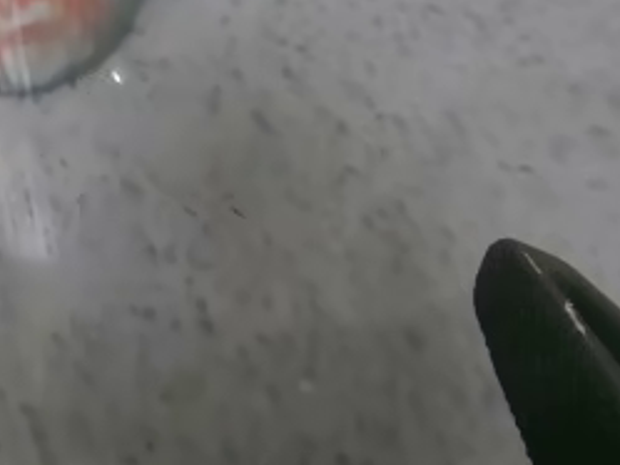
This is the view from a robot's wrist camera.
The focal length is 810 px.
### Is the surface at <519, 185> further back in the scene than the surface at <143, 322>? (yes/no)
Yes

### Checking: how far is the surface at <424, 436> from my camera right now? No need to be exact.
8in

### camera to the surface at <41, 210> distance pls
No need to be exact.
8in

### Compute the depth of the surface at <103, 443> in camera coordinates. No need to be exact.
7in

